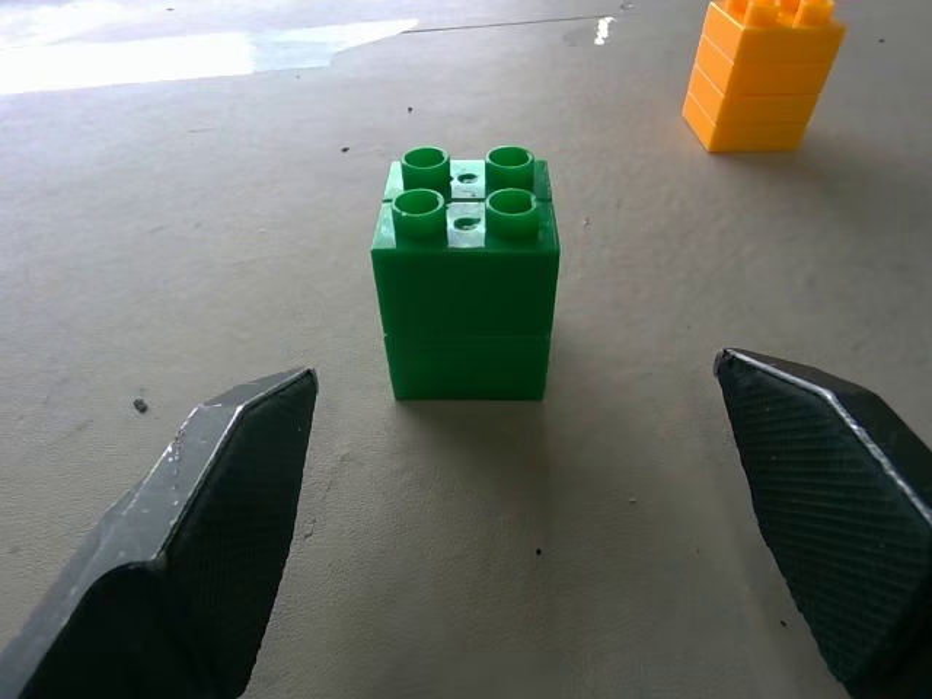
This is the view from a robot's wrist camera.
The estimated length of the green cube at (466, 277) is 0.050 meters.
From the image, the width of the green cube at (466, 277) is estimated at 0.033 meters.
